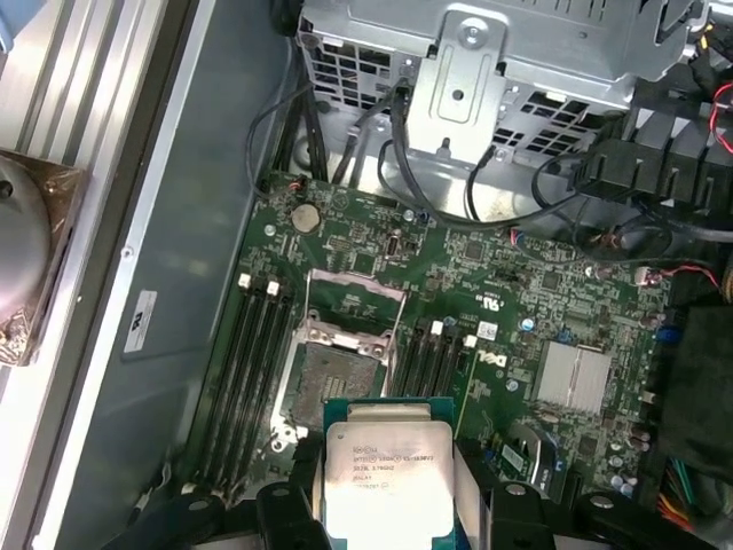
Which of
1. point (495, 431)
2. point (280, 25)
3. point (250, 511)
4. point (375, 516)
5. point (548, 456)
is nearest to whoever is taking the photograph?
point (250, 511)

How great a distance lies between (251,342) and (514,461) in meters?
0.188

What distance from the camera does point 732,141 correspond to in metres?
0.247

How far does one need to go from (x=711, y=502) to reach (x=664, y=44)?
25.6 centimetres

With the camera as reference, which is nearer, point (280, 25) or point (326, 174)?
point (280, 25)

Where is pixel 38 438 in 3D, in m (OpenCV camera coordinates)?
(-0.125, 0.061, 0.173)

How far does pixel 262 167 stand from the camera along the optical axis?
33.2cm

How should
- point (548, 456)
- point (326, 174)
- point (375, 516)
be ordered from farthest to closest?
point (326, 174) > point (548, 456) > point (375, 516)

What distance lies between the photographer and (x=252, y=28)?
25.1cm

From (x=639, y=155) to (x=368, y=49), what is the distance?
0.165 metres

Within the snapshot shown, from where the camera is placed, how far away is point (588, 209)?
327mm

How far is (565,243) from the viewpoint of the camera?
0.326 metres

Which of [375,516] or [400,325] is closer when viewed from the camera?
[375,516]

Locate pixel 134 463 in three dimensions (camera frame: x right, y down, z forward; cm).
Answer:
(-13.1, 10.5, 25.7)

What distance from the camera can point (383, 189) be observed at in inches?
13.49

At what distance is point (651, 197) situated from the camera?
25.7 centimetres

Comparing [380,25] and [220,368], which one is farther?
[220,368]

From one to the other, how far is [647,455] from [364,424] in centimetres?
25.7

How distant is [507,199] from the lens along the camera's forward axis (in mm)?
342

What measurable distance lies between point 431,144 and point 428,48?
0.057 metres

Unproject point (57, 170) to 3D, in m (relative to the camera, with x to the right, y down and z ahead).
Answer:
(-0.236, -0.085, 0.348)

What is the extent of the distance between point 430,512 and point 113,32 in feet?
1.380

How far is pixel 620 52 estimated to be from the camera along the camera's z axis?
0.247 metres
